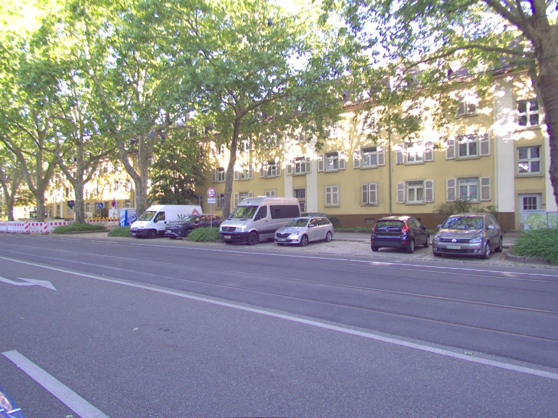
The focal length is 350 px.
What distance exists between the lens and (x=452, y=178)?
25.0 metres

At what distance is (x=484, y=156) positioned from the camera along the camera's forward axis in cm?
2396

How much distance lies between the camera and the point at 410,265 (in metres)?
10.2

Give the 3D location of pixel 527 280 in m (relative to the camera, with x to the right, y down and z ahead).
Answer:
(5.20, 1.46, 7.57)

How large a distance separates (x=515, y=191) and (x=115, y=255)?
23523 millimetres

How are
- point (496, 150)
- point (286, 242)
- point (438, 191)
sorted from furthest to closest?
1. point (438, 191)
2. point (496, 150)
3. point (286, 242)

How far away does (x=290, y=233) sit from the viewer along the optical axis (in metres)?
17.4

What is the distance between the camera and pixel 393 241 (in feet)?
46.7

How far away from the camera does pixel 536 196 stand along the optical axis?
884 inches

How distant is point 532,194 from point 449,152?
5.53m

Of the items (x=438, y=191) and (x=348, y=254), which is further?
(x=438, y=191)

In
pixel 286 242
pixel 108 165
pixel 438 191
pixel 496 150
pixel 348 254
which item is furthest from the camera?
pixel 108 165

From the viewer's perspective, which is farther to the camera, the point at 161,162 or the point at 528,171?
the point at 161,162

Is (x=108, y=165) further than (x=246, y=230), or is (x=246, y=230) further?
(x=108, y=165)

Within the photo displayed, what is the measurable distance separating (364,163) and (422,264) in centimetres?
1962

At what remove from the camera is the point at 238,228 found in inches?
706

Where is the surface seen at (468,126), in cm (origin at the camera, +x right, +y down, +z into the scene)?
(1296, -551, 2449)

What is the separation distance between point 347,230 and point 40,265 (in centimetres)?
1961

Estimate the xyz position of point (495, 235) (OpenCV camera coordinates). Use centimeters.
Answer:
(780, 94, 1302)

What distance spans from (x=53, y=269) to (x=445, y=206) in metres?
22.3

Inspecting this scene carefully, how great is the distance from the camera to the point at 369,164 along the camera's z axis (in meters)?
28.8

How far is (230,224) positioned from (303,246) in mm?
4020

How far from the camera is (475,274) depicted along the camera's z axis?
8.49 metres
